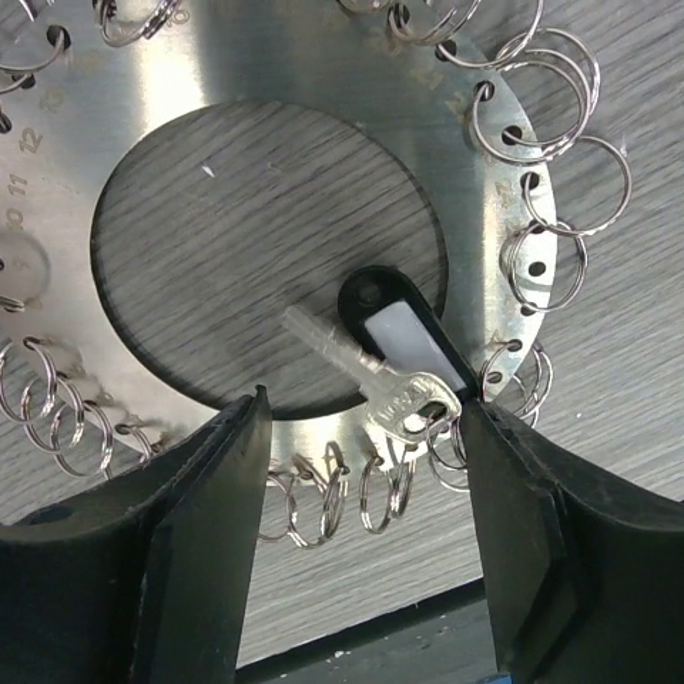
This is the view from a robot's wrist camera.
teleop check: sideways distance from claw to the small key at 412,405, in millimeters?
Answer:
right 11 millimeters
